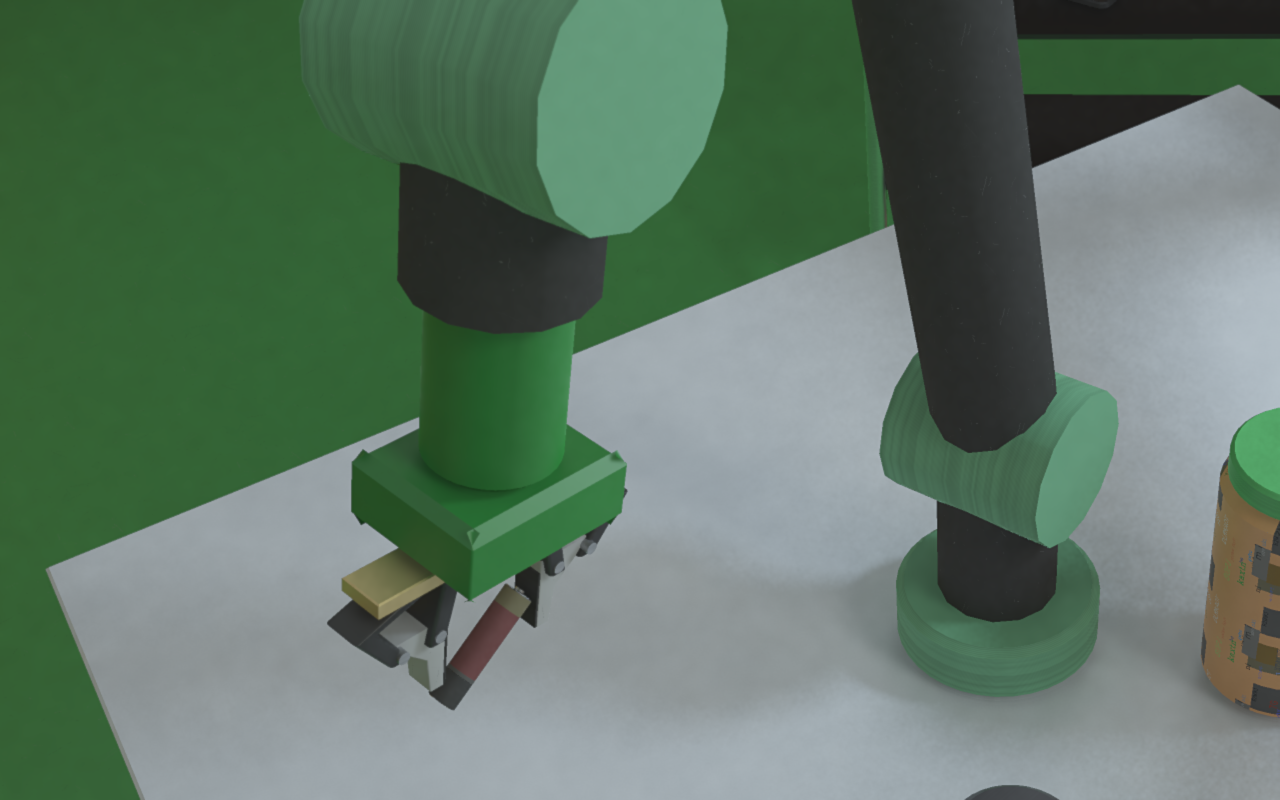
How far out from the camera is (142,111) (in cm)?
339.3

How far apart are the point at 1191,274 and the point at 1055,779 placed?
41.2cm

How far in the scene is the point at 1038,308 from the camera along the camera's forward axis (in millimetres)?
838

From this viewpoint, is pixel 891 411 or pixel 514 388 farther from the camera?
pixel 891 411

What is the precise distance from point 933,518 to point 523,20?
0.652 m

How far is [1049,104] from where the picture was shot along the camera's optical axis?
2.360 meters

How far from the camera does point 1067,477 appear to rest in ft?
2.946

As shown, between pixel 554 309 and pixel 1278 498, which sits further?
pixel 1278 498

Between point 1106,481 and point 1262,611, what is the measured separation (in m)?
0.193

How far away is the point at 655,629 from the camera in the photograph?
3.394 ft

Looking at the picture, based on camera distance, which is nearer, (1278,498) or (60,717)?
(1278,498)

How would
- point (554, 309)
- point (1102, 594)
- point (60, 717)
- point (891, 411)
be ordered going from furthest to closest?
point (60, 717) > point (1102, 594) > point (891, 411) > point (554, 309)

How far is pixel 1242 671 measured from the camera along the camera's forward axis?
93.1 centimetres

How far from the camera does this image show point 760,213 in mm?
2954

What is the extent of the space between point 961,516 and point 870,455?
193 millimetres

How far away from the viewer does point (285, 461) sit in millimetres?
2627

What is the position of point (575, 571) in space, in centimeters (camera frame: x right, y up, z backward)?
(-3.5, -9.4, -107.5)

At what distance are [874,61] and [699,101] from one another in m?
0.231

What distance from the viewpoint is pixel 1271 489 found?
0.863 m

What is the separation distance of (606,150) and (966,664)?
0.529 metres

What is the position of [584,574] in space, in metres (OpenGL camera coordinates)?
(-0.030, -0.095, -1.072)

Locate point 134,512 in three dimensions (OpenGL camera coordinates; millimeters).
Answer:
(-666, -148, -2580)

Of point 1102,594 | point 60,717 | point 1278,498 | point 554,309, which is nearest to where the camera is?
point 554,309
